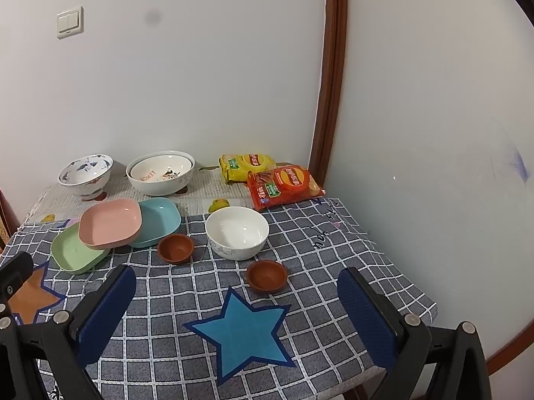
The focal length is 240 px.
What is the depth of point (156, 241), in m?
0.461
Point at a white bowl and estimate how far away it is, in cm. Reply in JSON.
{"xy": [237, 232], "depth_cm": 49.7}
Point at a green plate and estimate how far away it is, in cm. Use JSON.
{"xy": [75, 258], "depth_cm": 42.2}
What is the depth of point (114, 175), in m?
0.712
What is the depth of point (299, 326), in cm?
33.5
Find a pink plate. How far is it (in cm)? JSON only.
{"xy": [109, 225], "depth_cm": 46.9}
